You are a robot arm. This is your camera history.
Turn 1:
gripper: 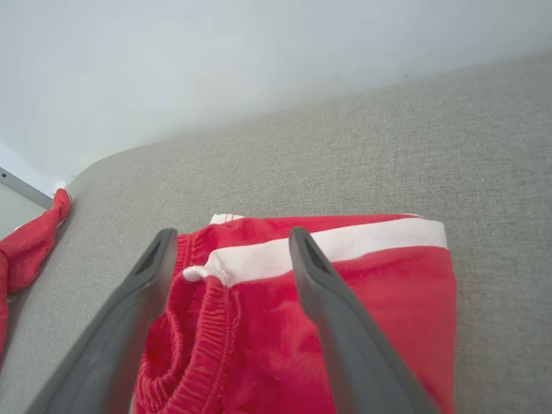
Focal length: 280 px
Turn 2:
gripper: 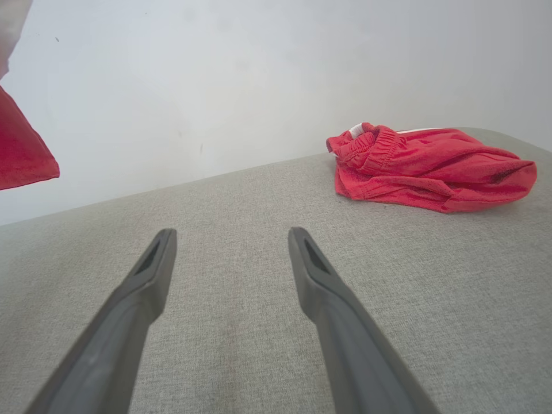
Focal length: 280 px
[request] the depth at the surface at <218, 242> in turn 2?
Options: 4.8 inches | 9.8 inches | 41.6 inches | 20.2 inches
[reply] 9.8 inches
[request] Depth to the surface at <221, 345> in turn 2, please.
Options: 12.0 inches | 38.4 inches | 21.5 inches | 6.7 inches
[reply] 6.7 inches
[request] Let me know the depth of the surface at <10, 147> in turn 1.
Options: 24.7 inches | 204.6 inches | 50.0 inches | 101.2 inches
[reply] 24.7 inches
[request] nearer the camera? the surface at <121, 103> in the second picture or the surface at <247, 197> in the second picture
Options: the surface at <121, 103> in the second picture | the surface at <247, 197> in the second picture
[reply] the surface at <247, 197> in the second picture
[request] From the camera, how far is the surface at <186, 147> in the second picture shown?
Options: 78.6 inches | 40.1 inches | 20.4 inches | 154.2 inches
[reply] 20.4 inches
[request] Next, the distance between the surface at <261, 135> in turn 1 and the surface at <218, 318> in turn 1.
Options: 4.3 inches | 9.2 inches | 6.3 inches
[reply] 6.3 inches
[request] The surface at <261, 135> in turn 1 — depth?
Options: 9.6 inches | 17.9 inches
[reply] 9.6 inches
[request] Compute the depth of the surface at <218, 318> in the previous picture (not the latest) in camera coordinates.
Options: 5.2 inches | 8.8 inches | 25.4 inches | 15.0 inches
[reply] 5.2 inches
